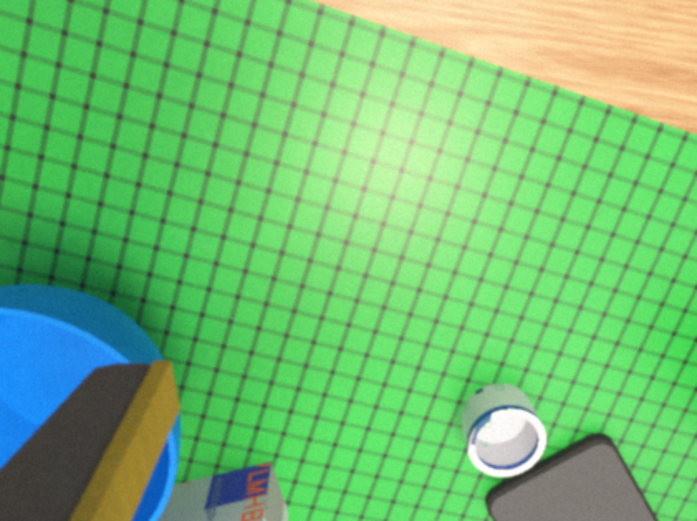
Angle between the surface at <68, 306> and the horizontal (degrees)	81 degrees
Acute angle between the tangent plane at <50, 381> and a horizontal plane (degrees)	0 degrees
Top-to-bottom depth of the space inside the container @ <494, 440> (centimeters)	2.0 centimetres
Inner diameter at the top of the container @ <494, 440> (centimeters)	3.0 centimetres
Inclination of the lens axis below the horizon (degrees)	68 degrees
